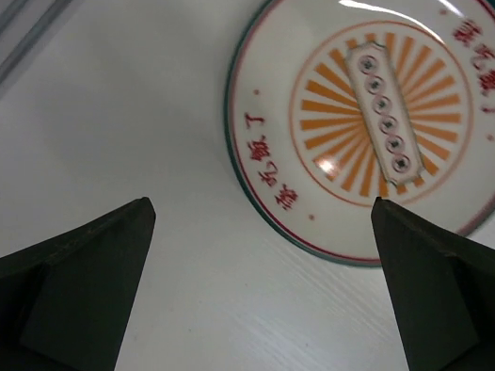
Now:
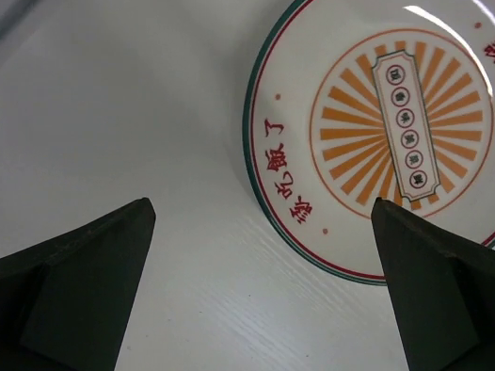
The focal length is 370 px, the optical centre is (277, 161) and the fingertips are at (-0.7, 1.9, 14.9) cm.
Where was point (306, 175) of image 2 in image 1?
[290, 164]
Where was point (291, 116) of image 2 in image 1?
[271, 109]
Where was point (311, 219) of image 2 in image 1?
[296, 206]
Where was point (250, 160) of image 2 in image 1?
[233, 151]
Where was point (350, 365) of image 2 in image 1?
[350, 354]
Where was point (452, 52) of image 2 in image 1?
[422, 39]
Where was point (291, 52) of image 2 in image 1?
[266, 50]
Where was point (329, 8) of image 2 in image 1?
[300, 8]
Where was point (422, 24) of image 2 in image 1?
[389, 16]
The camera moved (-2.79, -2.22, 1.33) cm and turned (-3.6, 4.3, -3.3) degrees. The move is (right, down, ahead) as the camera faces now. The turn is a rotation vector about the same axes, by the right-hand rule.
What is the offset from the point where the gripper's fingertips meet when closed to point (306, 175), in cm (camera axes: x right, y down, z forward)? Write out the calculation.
Same point in image 1: (290, 164)
Lens distortion: small
Corrected for the turn = (290, 164) rotated by (3.6, -4.3, 3.3) degrees = (263, 141)
Shift in x = 263 - 306 = -43 px
Pixels from centre = 263 - 277 = -14 px
Depth = (focal length * move right - pixels from centre * move ahead) / shift = (370 * (-2.79) - (-14) * 1.33) / (-43) = (-1032.3 - (-18.62)) / (-43) = -1013.68 / (-43) = 23.6 cm
Right of the camera = (x - centre x) * depth / focal length = (306 - 277) * 23.6 / 370 = 1.8 cm
Down from the camera = (y - centre y) * depth / focal length = (175 - 161) * 23.6 / 370 = 0.9 cm
Offset = (right, down, depth) - fingertips = (1.8, 0.9, 23.6) - (-0.7, 1.9, 14.9) = (2.5, -1.0, 8.7) cm
Is that point where the fingertips would close? no
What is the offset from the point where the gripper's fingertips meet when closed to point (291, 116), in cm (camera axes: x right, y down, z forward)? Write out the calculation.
Same point in image 1: (271, 109)
Lens distortion: small
Corrected for the turn = (271, 109) rotated by (3.6, -4.3, 3.3) degrees = (247, 84)
Shift in x = 247 - 291 = -44 px
Pixels from centre = 247 - 277 = -30 px
Depth = (focal length * move right - pixels from centre * move ahead) / shift = (370 * (-2.79) - (-30) * 1.33) / (-44) = (-1032.3 - (-39.9)) / (-44) = -992.4 / (-44) = 22.6 cm
Right of the camera = (x - centre x) * depth / focal length = (291 - 277) * 22.6 / 370 = 0.9 cm
Down from the camera = (y - centre y) * depth / focal length = (116 - 161) * 22.6 / 370 = -2.7 cm
Offset = (right, down, depth) - fingertips = (0.9, -2.7, 22.6) - (-0.7, 1.9, 14.9) = (1.6, -4.6, 7.7) cm
Is that point where the fingertips would close? no
